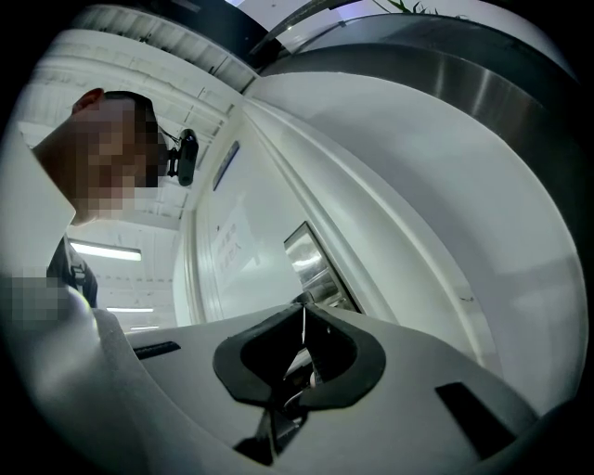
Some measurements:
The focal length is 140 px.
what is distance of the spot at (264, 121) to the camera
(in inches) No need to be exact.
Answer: Roughly 15 in.
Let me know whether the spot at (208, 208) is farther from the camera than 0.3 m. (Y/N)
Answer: Y.
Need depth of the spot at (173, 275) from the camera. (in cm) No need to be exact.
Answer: Roughly 132 cm.
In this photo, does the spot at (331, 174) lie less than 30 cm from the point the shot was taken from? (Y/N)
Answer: Y.
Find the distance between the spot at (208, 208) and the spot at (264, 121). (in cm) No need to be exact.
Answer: Roughly 56 cm.
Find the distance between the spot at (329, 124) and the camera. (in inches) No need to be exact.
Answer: Roughly 9 in.
